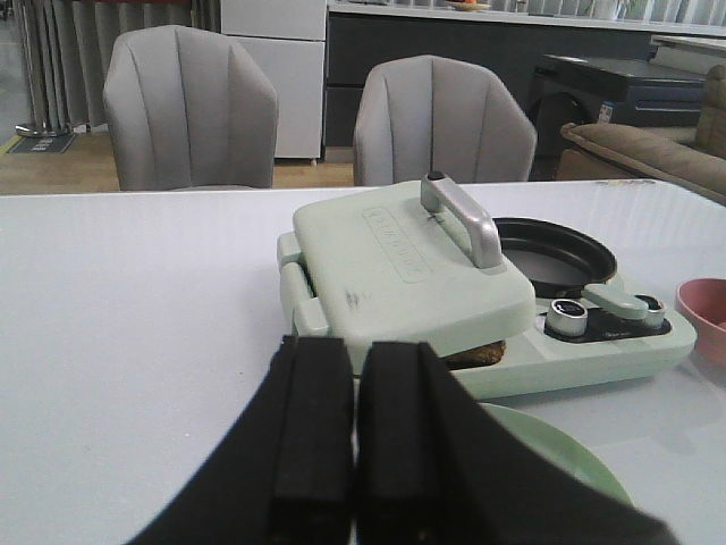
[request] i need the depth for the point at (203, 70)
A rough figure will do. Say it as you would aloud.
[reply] One hundred sixty-six centimetres.
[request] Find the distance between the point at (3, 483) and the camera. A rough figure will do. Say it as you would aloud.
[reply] Thirty-nine centimetres.
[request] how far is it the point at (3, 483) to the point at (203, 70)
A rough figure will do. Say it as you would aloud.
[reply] One hundred forty-seven centimetres.
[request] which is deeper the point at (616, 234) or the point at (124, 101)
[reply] The point at (124, 101).
